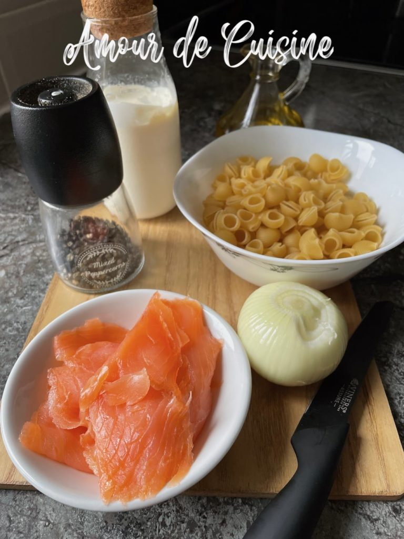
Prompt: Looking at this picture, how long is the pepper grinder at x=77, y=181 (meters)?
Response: roughly 0.155 meters

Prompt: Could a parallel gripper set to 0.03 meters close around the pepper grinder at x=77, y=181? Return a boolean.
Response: false

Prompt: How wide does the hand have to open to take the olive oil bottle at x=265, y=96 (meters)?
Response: roughly 0.117 meters

